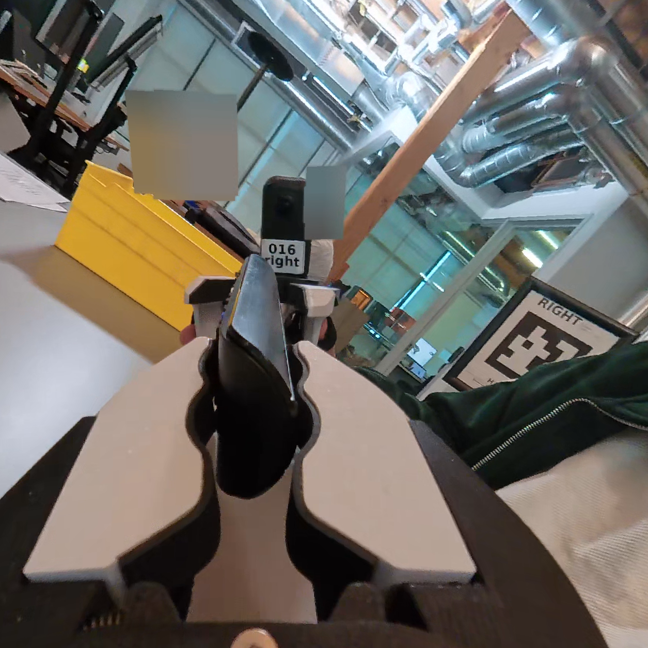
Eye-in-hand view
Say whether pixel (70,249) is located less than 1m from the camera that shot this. Yep
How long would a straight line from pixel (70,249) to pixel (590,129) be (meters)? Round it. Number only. 3.0
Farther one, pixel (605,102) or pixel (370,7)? pixel (370,7)
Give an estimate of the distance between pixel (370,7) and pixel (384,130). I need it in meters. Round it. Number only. 1.0
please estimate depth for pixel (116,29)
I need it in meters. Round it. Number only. 5.1
